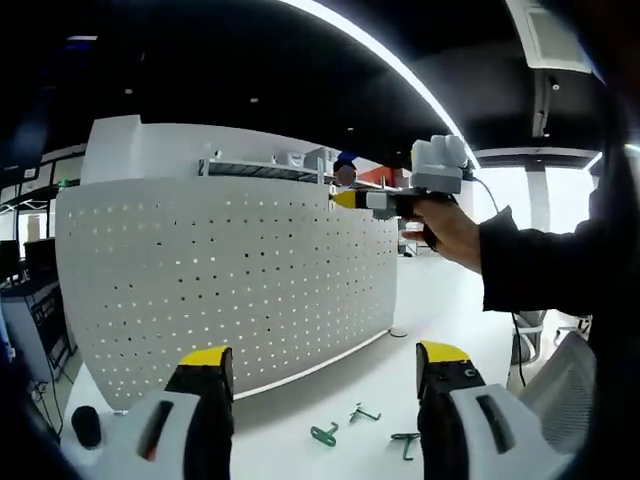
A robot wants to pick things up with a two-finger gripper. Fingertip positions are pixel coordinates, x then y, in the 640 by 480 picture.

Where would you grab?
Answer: [[355, 397], [360, 428]]

